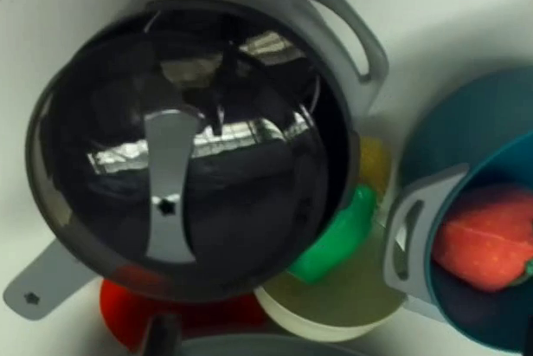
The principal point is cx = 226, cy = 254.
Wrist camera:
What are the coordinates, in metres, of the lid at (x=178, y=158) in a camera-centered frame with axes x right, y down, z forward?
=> (-0.016, -0.033, 0.218)
